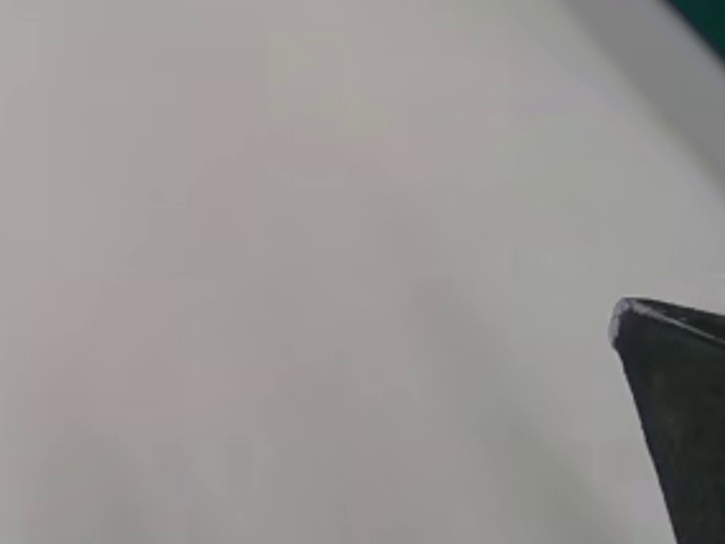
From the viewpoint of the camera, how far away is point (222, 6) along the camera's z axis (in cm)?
24.7

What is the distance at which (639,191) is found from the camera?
0.753 ft

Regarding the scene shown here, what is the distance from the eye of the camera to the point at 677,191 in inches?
9.10

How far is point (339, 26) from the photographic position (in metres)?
0.248

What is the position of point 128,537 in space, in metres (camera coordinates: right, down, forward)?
(-0.041, 0.047, 0.175)

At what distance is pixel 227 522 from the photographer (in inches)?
7.08

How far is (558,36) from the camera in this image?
0.828ft

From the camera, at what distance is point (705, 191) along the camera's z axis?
232 mm

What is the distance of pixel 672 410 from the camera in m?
0.098

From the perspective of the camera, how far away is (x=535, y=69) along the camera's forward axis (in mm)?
246
